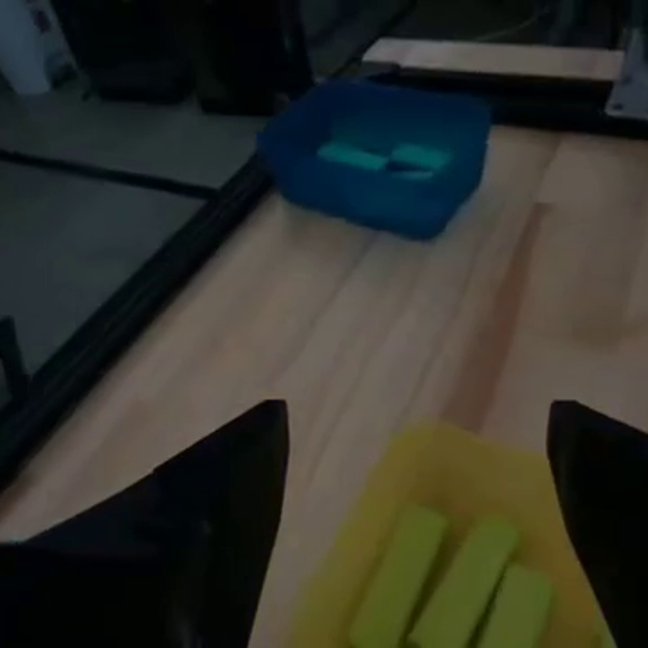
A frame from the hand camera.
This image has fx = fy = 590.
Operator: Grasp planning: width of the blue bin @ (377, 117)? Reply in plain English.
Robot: About 19.8 centimetres, judging by the image.
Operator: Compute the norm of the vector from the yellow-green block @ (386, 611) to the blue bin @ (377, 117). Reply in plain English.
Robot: Somewhere around 43.9 centimetres.
